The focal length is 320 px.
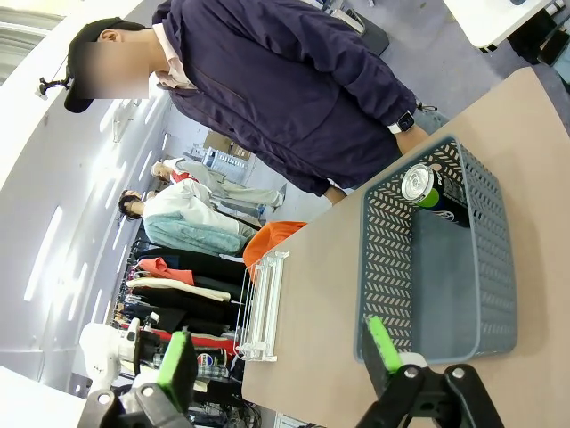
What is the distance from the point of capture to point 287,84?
61.5cm

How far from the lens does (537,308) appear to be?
33.7 centimetres

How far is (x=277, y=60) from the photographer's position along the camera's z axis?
23.10 inches

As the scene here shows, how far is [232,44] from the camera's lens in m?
0.56
